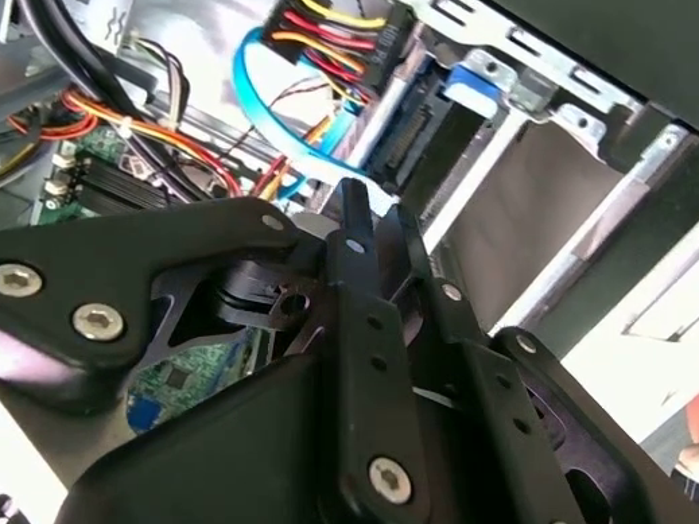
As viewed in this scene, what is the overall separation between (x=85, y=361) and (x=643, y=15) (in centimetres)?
15.6

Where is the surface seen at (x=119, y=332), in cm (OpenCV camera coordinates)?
(-3.1, 0.9, 7.0)

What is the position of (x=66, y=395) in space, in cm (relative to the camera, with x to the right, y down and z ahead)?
(-3.6, 1.7, 6.6)

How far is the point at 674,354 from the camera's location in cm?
42.7

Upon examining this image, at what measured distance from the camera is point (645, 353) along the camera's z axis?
42.7 centimetres

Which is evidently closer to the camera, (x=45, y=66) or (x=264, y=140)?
(x=45, y=66)

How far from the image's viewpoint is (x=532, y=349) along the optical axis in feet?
0.396

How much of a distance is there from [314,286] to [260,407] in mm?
42

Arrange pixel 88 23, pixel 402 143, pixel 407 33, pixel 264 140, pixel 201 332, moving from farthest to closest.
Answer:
pixel 264 140 → pixel 88 23 → pixel 402 143 → pixel 407 33 → pixel 201 332

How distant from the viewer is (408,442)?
0.072 meters

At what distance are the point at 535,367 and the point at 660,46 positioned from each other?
0.098 metres

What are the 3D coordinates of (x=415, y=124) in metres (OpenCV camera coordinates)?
(0.022, -0.047, 0.181)

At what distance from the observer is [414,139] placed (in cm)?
18.3

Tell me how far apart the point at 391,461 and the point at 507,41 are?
126mm

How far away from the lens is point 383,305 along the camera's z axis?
10.0 cm

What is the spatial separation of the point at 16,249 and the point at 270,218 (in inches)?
2.03

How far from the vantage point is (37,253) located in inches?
2.91

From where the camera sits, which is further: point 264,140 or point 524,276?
point 264,140

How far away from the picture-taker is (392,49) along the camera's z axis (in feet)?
0.472

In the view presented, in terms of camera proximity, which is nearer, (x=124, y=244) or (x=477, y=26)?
(x=124, y=244)

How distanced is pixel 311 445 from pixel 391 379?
16 millimetres

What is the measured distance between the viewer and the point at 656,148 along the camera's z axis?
16.7 cm

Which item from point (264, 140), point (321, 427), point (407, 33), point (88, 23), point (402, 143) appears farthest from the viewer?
point (264, 140)
